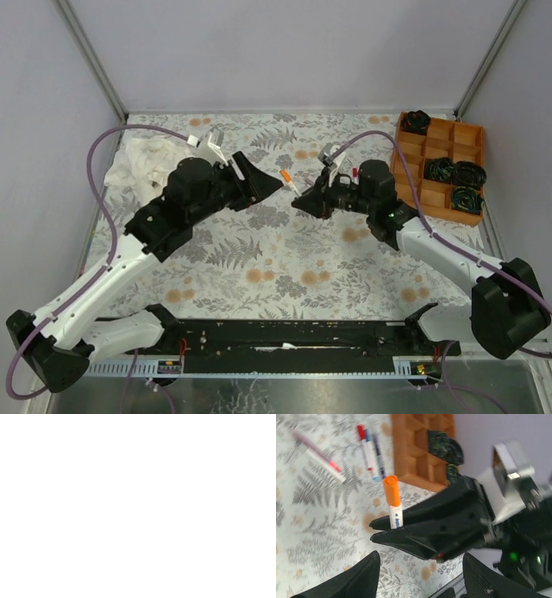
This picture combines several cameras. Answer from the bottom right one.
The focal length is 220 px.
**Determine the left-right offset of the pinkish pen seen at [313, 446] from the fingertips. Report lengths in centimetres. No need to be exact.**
21 to the left

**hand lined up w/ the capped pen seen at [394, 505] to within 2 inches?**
yes

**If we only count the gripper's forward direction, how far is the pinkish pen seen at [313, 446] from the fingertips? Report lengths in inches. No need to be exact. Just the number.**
12

